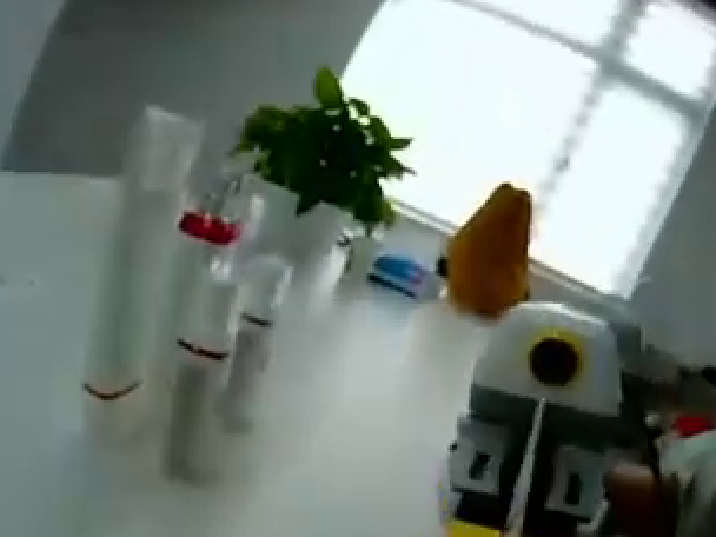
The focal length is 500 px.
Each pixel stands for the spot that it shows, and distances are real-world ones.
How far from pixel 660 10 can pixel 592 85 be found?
64.4 centimetres

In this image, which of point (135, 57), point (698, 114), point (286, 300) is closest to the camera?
point (286, 300)

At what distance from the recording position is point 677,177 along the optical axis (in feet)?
6.858

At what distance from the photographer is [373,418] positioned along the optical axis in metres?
0.431

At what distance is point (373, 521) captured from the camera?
28.3 cm

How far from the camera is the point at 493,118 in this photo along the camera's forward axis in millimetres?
2321

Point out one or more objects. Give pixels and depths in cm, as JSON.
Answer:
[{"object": "potted plant", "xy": [321, 166], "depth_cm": 98.0}]

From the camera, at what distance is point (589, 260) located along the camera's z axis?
2241 mm

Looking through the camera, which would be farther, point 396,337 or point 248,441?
point 396,337

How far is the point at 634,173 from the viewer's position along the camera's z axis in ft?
7.093

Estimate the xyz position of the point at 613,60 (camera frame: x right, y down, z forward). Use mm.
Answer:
(1190, -1125, 2155)

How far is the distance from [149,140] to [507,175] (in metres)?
2.270

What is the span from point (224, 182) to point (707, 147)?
2.540 metres

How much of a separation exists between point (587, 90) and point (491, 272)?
4.818 feet

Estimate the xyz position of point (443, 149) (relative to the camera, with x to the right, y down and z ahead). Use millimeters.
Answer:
(393, -587, 2385)

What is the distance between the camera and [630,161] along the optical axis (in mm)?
2164

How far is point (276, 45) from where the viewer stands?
2.462 metres

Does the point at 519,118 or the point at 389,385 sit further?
the point at 519,118
